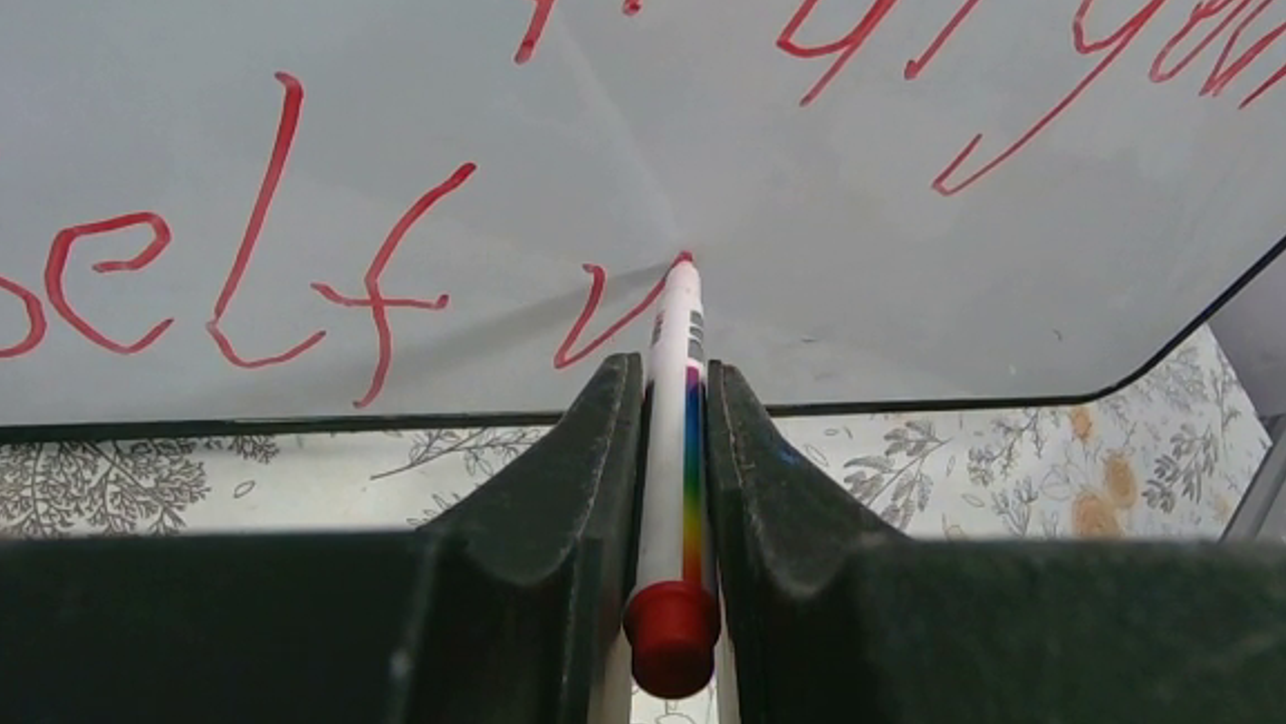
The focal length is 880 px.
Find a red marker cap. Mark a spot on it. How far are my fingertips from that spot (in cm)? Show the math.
Where the fingertips would meet: at (675, 382), depth ≈ 14.9 cm
Red marker cap: at (673, 615), depth ≈ 8.8 cm
Forward = object depth - fingertip depth = 8.8 - 14.9 = -6.1 cm
Right of the fingertips ≈ 0.0 cm
Down from the fingertips ≈ 1.6 cm
Straight-line distance = sqrt(forward^2 + right^2 + down^2) = sqrt((-6.1)^2 + 0.0^2 + 1.6^2) = 6.3 cm
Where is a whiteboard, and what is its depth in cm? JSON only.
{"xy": [976, 39], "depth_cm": 17.6}
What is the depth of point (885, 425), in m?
0.365
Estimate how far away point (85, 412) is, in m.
0.189
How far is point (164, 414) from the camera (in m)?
0.196
